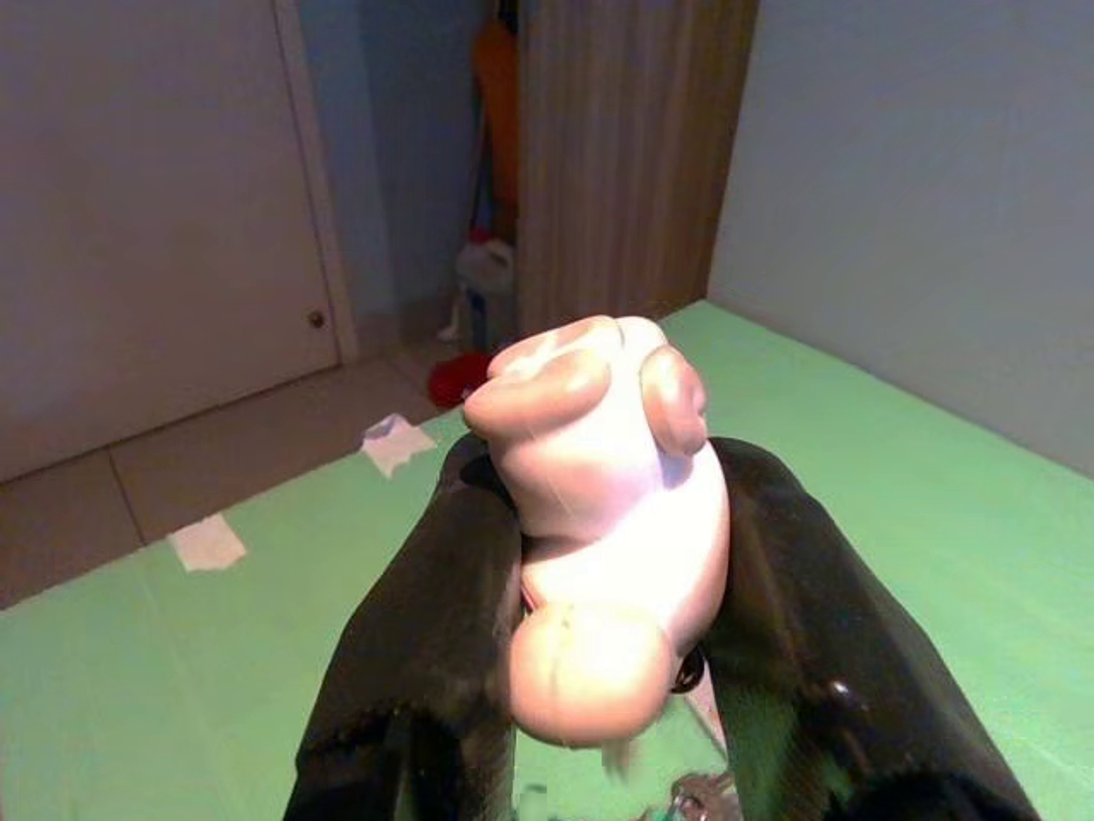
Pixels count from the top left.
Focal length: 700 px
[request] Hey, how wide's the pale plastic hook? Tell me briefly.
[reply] I'd estimate 2.2 cm.
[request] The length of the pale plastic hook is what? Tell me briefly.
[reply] It measures roughly 4.4 cm.
